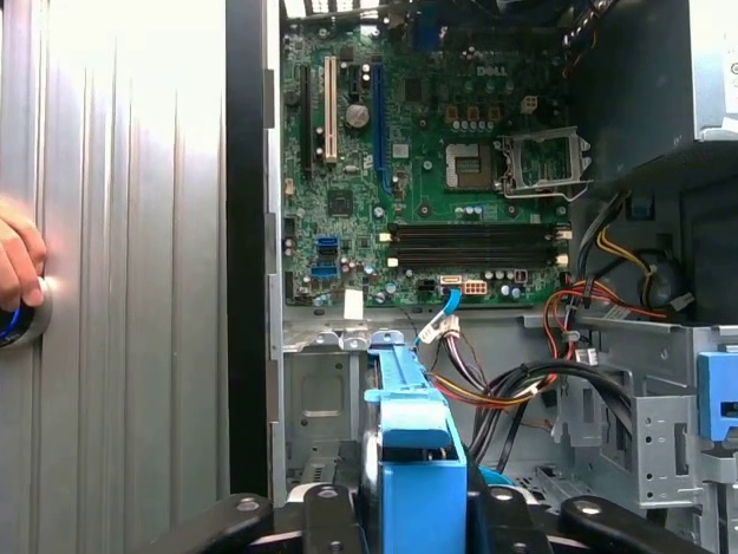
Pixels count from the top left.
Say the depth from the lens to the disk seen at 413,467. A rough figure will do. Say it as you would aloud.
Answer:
eleven centimetres
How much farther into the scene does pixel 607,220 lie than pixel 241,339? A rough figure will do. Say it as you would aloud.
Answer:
fifteen centimetres
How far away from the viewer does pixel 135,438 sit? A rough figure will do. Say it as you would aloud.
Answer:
forty centimetres
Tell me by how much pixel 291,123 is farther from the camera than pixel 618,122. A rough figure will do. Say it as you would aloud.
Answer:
six centimetres
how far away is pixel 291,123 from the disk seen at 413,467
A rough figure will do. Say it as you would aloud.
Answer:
thirty-four centimetres
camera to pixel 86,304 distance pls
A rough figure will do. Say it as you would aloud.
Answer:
forty-one centimetres
